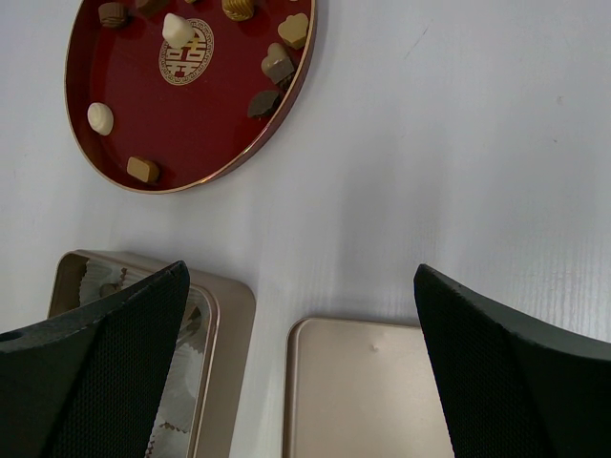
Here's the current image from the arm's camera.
- Which way should the camera pan to bring the red plate at column 185, row 123 to the centre of the view, left or right?
= left
- If this photo were mirrored horizontally, on which side of the gripper would the gold emblem appear, left or right?
= right
- If this photo were printed and then turned round through a half circle, which side would the gold emblem be on, right or left?
= right
